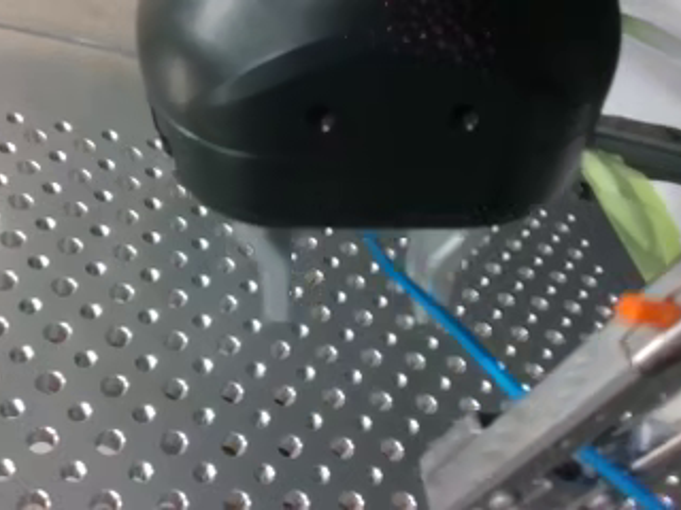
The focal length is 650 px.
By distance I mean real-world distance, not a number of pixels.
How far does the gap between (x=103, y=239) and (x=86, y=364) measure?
57 millimetres

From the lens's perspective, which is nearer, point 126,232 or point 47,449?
point 47,449

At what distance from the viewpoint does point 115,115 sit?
0.303 m

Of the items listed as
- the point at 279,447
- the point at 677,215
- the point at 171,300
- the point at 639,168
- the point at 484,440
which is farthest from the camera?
the point at 639,168

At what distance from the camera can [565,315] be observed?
0.327 metres

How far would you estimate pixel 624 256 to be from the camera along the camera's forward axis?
0.382 metres

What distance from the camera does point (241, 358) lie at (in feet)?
0.787

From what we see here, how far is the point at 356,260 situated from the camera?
0.298 m

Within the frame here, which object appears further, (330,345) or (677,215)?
(677,215)

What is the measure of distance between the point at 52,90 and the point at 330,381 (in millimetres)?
189

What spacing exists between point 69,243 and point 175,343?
5.9 cm

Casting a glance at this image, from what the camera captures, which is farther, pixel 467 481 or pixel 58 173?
pixel 58 173

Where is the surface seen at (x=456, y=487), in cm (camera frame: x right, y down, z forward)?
(1.8, 3.7, 10.3)

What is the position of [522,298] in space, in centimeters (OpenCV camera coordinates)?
(8.9, 2.2, 32.3)

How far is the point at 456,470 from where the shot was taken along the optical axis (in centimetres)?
10.4

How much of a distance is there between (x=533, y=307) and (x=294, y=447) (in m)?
0.153

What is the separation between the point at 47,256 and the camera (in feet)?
0.779

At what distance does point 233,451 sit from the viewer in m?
0.214

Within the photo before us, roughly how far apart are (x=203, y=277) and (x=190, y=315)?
0.068ft

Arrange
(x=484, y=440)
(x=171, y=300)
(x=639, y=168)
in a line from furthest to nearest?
(x=639, y=168) → (x=171, y=300) → (x=484, y=440)

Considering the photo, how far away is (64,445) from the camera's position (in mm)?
195

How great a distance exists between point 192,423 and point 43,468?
0.048 meters

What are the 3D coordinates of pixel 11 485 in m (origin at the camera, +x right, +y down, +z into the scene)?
(-0.095, 0.067, 0.182)
